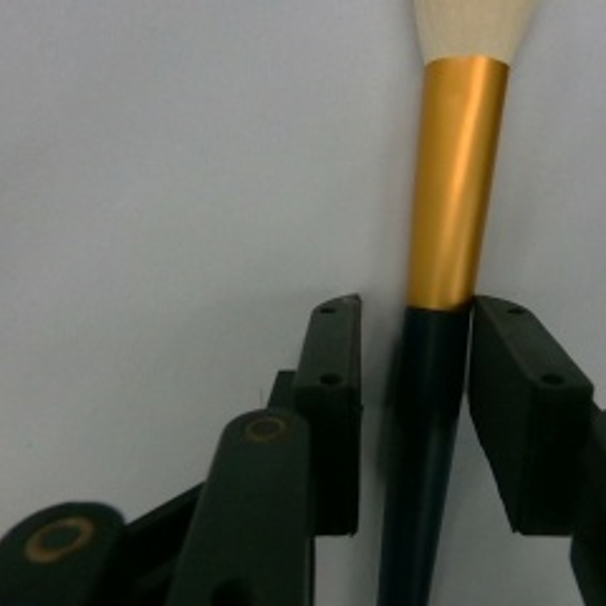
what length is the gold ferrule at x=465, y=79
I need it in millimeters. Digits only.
41
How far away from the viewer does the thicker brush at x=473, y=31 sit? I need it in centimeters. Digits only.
8.8
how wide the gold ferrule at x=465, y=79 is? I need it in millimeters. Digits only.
12
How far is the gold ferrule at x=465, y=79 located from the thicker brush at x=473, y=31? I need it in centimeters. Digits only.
0.8
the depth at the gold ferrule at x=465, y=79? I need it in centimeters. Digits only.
8.7
